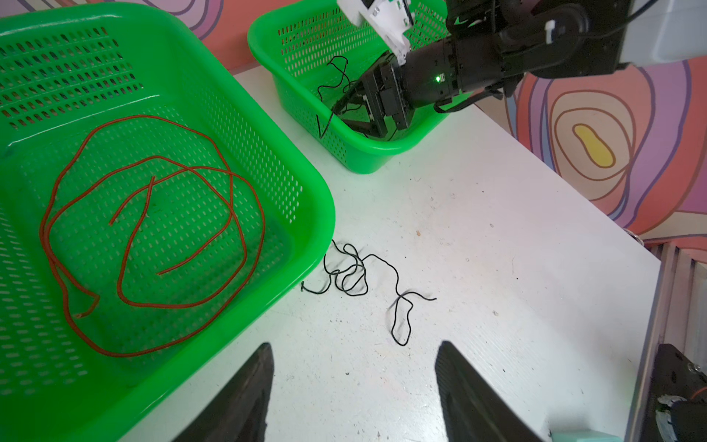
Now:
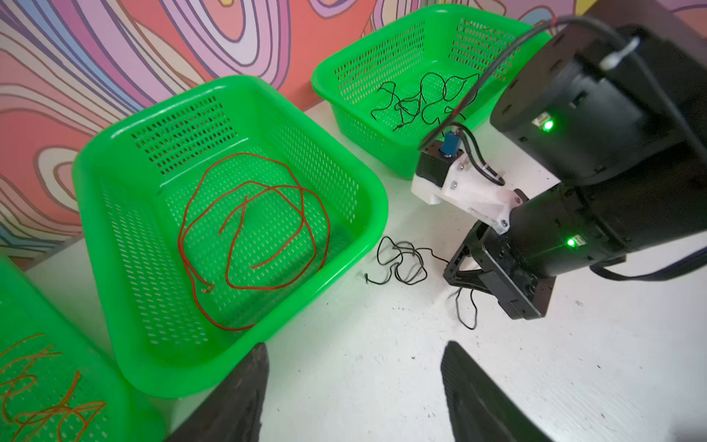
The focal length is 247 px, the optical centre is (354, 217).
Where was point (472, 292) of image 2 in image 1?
[409, 303]
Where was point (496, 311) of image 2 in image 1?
[428, 323]
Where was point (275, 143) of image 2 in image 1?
[199, 109]
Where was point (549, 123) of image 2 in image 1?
moved
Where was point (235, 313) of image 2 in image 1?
[132, 332]
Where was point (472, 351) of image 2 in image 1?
[405, 363]
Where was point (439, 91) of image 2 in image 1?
hidden
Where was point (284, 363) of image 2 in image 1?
[198, 391]
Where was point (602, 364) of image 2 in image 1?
[507, 367]
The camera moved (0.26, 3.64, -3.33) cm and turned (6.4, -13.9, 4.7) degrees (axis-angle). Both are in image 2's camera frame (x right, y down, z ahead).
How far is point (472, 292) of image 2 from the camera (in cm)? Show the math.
In image 1: (409, 303)
Lens distortion: small
With the camera's turn undone = (409, 303) rotated by (-6.4, 13.9, -4.7) degrees = (491, 337)
Parallax in y = 337 - 292 = 45 px
Pixels from centre = 337 - 217 = 120 px
Depth = (focal length * move down - pixels from centre * move ahead) / parallax = (247 * 3.64 - 120 * (-3.33)) / 45 = (899.08 - (-399.6)) / 45 = 1298.68 / 45 = 28.9 cm
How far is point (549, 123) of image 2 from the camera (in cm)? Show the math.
In image 1: it moved, so can't triangulate
Estimated depth ~ 12.4 cm
